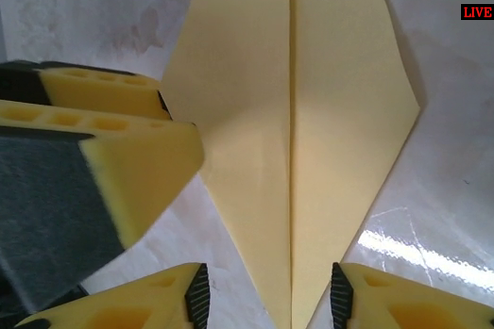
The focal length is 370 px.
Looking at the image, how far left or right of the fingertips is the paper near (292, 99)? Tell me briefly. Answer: Something like 1.0 cm to the right.
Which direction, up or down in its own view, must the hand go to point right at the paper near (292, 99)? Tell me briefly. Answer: Go up to aim at the paper near (292, 99).
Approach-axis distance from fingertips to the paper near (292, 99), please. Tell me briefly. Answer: Approx. 8.1 cm.
